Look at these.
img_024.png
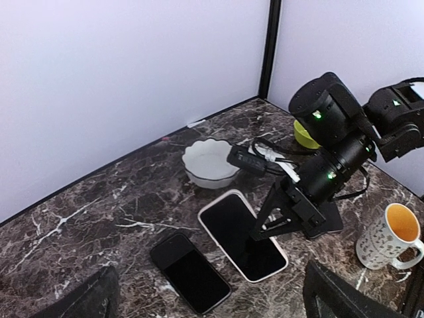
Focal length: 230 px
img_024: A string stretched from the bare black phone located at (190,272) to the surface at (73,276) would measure 22.3cm.
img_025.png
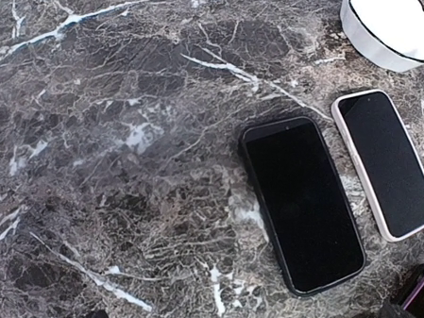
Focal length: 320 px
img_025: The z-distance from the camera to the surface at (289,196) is 25.9cm.
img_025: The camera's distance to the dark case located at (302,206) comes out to 25.7cm.
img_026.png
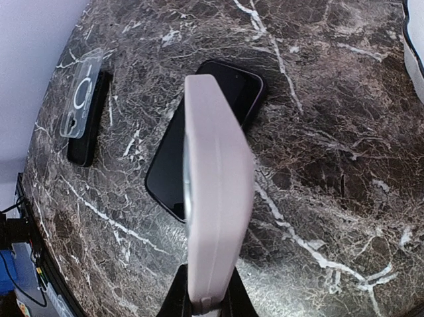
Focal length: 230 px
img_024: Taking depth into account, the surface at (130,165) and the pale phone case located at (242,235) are 33.2cm apart.
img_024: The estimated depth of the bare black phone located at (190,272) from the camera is 35.1cm.
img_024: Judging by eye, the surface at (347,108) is 20.8cm from the camera.
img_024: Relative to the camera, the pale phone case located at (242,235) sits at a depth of 36.7cm.
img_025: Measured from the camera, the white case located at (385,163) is 28.0cm away.
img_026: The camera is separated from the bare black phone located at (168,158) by 21.9cm.
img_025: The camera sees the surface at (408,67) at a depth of 31.4cm.
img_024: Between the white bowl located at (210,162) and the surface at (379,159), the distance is 55.7cm.
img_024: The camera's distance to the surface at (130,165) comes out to 55.2cm.
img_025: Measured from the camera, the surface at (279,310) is 23.8cm away.
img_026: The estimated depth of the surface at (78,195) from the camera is 32.2cm.
